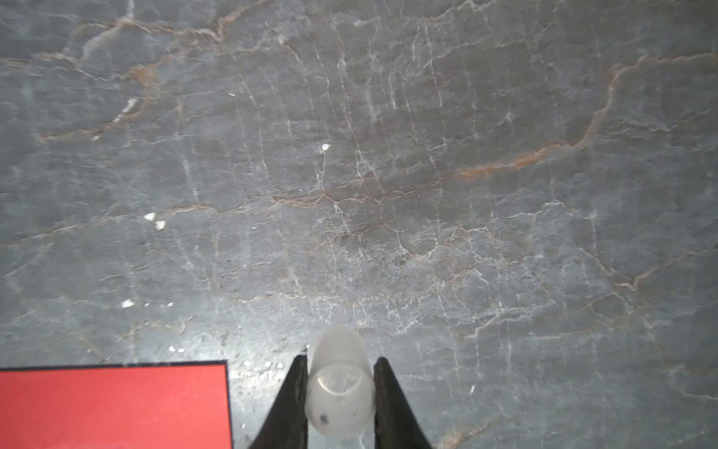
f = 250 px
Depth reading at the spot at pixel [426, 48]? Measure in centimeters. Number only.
14
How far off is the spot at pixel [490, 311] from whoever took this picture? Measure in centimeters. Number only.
16
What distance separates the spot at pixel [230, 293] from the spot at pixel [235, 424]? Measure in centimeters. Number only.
9
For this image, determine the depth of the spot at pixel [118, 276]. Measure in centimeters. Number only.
15
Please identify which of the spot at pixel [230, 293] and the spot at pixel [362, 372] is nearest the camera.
spot at pixel [362, 372]
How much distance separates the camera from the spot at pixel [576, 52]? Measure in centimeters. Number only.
14
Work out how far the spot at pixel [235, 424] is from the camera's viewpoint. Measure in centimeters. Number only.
17
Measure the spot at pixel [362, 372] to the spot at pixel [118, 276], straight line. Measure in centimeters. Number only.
16
